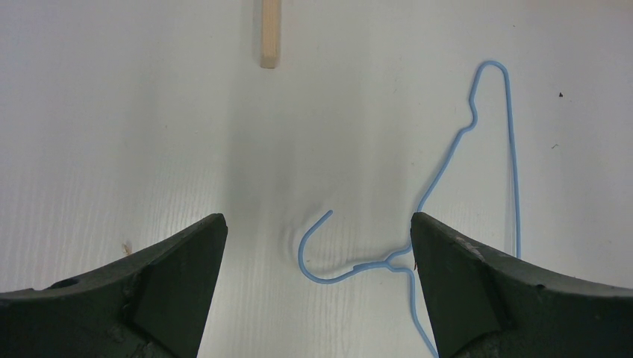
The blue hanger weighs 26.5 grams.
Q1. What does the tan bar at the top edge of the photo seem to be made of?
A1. Probably wood.

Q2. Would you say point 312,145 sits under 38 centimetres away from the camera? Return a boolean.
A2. True

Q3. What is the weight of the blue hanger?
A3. The blue hanger weighs 26.5 grams.

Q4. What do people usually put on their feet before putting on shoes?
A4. Socks.

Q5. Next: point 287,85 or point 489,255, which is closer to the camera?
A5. Point 489,255.

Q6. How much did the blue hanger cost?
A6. Can't tell from the photo.

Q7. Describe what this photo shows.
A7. A thin blue hanger with a curved hook lies on a pale, flat surface. Two dark gripper fingers reach in from the lower left and lower right. A tan bar pokes in at the top edge, and there are a few small specks on the surface.

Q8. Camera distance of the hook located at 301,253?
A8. 26.8 centimetres.

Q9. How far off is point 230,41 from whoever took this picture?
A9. 26.9 centimetres.

